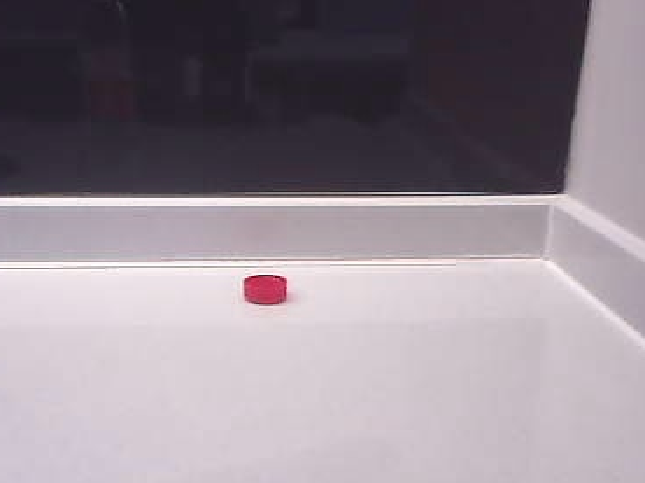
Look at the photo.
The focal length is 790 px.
**Question:** Which is farther away in this picture, the spot at (314, 371) or the red bottle cap seen at (265, 289)?
**Answer:** red bottle cap seen at (265, 289)

**Question:** Compute the depth of the spot at (640, 7) in camera coordinates. (in millimetres) Roughly is fine. Just the number.
**Answer:** 606

**Question:** Along the viewing direction, how far away is the spot at (449, 216), in millimetres? Roughly is fine. Just the number.
**Answer:** 682

**Question:** How far away does the spot at (558, 69) sit from the point where this was shot, in millimetres? Roughly is fine. Just the number.
**Answer:** 690

